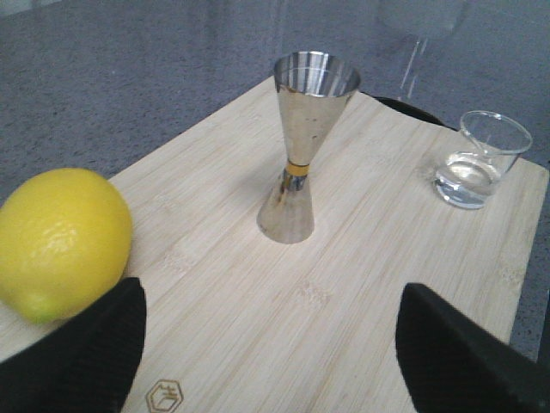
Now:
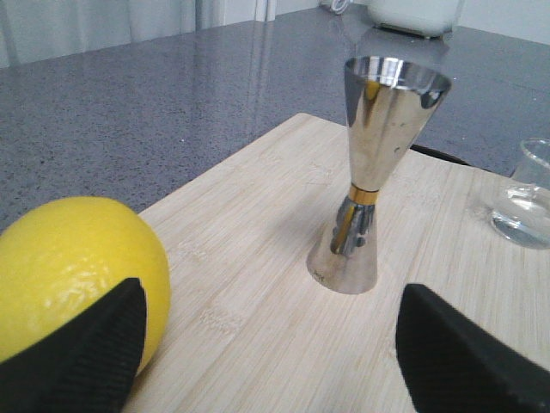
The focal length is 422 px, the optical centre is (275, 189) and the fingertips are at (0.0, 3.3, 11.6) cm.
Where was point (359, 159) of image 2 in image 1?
[288, 141]
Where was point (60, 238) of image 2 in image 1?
[43, 207]
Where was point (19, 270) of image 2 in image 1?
[15, 231]
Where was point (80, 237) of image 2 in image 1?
[57, 206]
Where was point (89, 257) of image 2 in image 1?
[62, 222]
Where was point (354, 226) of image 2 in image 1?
[289, 192]
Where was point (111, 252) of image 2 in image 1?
[78, 218]
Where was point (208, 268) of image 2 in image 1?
[176, 218]
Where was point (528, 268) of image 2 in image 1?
[450, 226]
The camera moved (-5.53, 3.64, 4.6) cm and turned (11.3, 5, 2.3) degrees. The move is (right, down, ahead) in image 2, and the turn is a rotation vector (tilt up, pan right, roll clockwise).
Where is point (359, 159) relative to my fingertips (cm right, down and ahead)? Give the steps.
Match in image 1: (288, 141)
Lens distortion: small
Corrected for the turn = (288, 141) rotated by (-11.3, -5, -2.3) degrees = (251, 225)
Parallax in x = 251 - 359 = -108 px
Pixels from centre = 251 - 275 = -24 px
Depth = (focal length * move right - pixels from centre * move ahead) / parallax = (422 * (-5.53) - (-24) * 4.6) / (-108) = (-2333.66 - (-110.4)) / (-108) = -2223.26 / (-108) = 20.6 cm
Right of the camera = (x - centre x) * depth / focal length = (359 - 275) * 20.6 / 422 = 4.1 cm
Down from the camera = (y - centre y) * depth / focal length = (159 - 189) * 20.6 / 422 = -1.5 cm
Offset = (right, down, depth) - fingertips = (4.1, -1.5, 20.6) - (0.0, 3.3, 11.6) = (4.1, -4.8, 9.0) cm
Is that point where the fingertips would close? no
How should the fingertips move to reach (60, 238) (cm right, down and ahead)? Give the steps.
Match in image 1: (43, 207)
Lens distortion: small
Corrected for the turn = (43, 207) rotated by (-11.3, -5, -2.3) degrees = (-13, 307)
Parallax in x = -13 - 60 = -73 px
Pixels from centre = -13 - 275 = -288 px
Depth = (focal length * move right - pixels from centre * move ahead) / parallax = (422 * (-5.53) - (-288) * 4.6) / (-73) = (-2333.66 - (-1324.8)) / (-73) = -1008.86 / (-73) = 13.8 cm
Right of the camera = (x - centre x) * depth / focal length = (60 - 275) * 13.8 / 422 = -7.0 cm
Down from the camera = (y - centre y) * depth / focal length = (238 - 189) * 13.8 / 422 = 1.6 cm
Offset = (right, down, depth) - fingertips = (-7.0, 1.6, 13.8) - (0.0, 3.3, 11.6) = (-7.0, -1.7, 2.2) cm
Is that point where the fingertips would close? no
